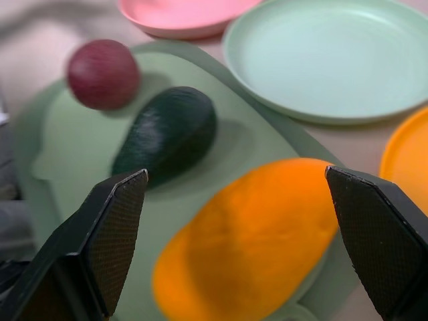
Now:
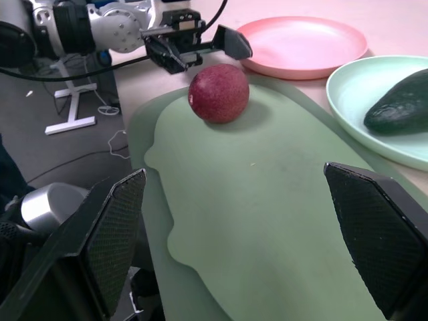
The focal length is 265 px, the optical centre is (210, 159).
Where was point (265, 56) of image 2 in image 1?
[161, 14]
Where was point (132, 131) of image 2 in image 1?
[16, 139]
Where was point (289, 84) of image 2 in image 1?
[189, 45]
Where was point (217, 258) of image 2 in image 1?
hidden
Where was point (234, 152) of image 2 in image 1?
hidden
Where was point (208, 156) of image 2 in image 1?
[105, 152]
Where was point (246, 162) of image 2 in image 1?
hidden
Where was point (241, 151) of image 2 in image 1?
hidden
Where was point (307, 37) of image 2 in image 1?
out of view
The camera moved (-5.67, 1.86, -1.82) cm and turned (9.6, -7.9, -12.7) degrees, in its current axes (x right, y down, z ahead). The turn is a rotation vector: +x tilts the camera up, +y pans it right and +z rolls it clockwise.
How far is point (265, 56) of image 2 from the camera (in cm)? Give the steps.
Match in image 1: (161, 14)
Lens distortion: small
Corrected for the turn = (161, 14) rotated by (-9.6, 7.9, 12.7) degrees = (226, 65)
Parallax in x = 226 - 265 = -39 px
Pixels from centre = 226 - 210 = 16 px
Depth = (focal length × move right - pixels from centre × move ahead) / parallax = (265 × (-5.67) - 16 × (-1.82)) / (-39) = (-1502.55 - (-29.12)) / (-39) = -1473.43 / (-39) = 37.8 cm
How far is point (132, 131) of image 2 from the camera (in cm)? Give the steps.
Match in image 1: (16, 139)
Lens distortion: small
Corrected for the turn = (16, 139) rotated by (-9.6, 7.9, 12.7) degrees = (72, 148)
Parallax in x = 72 - 132 = -60 px
Pixels from centre = 72 - 210 = -138 px
Depth = (focal length × move right - pixels from centre × move ahead) / parallax = (265 × (-5.67) - (-138) × (-1.82)) / (-60) = (-1502.55 - 251.16) / (-60) = -1753.71 / (-60) = 29.2 cm
